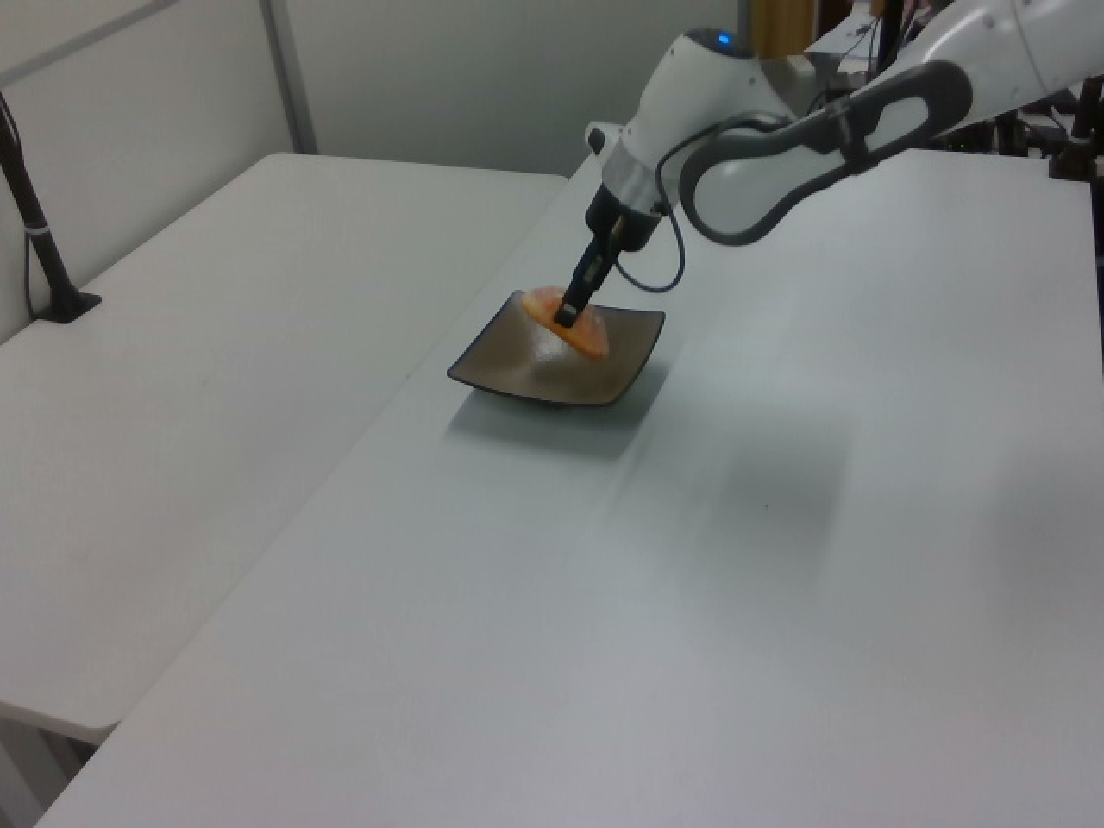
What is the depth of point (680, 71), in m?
0.993
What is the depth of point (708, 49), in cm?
98.1
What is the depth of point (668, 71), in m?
1.004
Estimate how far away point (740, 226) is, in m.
0.957
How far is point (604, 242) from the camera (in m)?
1.120
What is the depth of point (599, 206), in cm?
110.9
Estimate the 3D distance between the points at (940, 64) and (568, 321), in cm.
48.5
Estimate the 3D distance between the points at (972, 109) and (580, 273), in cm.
41.3
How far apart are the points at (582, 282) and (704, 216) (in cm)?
19.8
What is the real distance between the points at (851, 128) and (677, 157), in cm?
19.6
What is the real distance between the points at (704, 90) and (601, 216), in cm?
17.8
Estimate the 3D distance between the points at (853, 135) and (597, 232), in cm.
30.7
